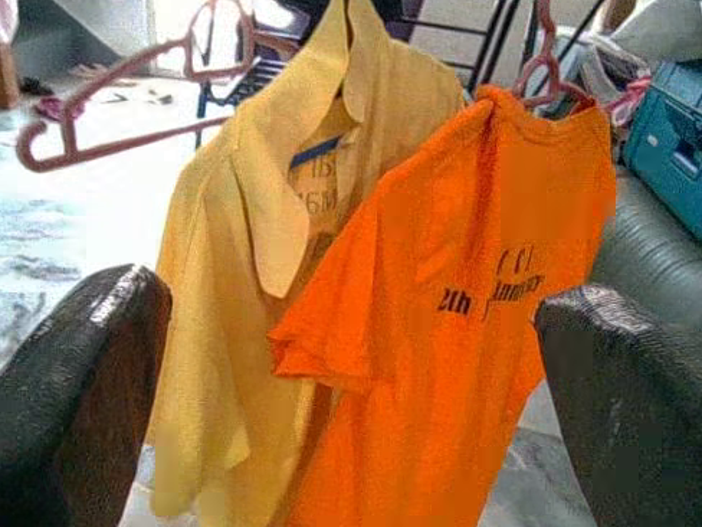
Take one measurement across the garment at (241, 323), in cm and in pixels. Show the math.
Real size ~ 43.8 cm
Opposite edges: (160, 513), (375, 14)
Size in pixels = sqrt((375 - 160)**2 + (513 - 14)**2) = 543 px
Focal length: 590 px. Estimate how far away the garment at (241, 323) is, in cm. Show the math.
Depth = focal length * real size / size in pixels = 590 * 43.8 / 543 = 47.6 cm
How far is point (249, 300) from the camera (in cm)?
45.9
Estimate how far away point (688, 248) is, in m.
1.014
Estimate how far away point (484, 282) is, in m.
0.505
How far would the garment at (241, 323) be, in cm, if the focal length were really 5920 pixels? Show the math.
Depth = focal length * real size / size in pixels = 5920 * 43.8 / 543 = 477.5 cm
